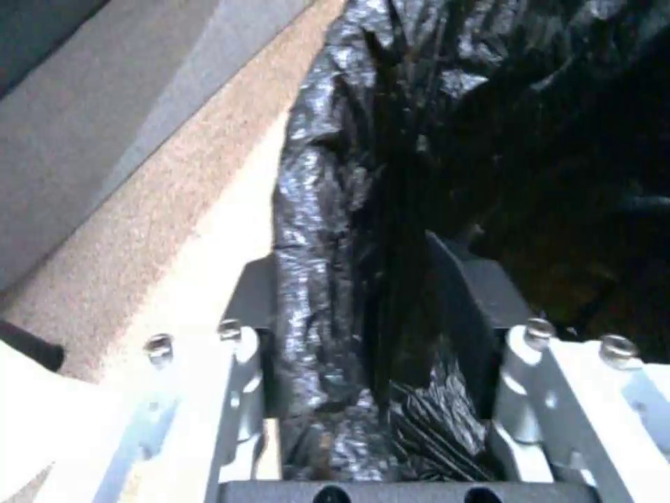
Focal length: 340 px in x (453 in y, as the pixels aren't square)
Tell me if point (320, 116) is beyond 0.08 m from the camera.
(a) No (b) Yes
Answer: b
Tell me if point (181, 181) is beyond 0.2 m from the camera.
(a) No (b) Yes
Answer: b
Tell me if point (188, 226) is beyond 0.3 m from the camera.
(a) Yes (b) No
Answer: a
